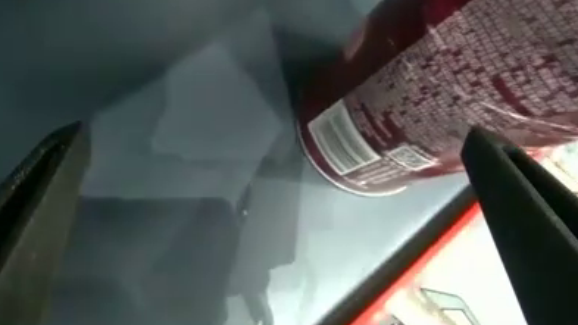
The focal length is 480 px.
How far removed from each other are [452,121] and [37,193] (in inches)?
4.11

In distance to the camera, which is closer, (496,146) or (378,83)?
(496,146)

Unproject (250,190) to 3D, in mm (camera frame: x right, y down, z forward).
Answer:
(-16, 12, 199)

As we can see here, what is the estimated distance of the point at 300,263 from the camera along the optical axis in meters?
0.200

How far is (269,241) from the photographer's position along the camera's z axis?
19.7cm

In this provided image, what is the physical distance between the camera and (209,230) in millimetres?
190

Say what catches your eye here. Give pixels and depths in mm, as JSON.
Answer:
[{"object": "can", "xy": [505, 30], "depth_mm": 107}]

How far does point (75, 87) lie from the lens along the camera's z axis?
186 millimetres

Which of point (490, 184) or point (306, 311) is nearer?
point (490, 184)

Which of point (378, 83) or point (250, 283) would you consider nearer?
point (378, 83)

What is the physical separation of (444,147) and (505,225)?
37 mm

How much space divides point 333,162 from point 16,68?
5.21 inches

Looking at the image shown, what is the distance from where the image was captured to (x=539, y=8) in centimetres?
9.9

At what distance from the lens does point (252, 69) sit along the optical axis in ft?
0.684

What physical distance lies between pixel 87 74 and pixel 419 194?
6.05 inches

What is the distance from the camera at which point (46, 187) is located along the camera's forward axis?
0.094m

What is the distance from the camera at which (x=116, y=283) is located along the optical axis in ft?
0.578

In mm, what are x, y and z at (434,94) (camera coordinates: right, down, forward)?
(38, -18, 131)
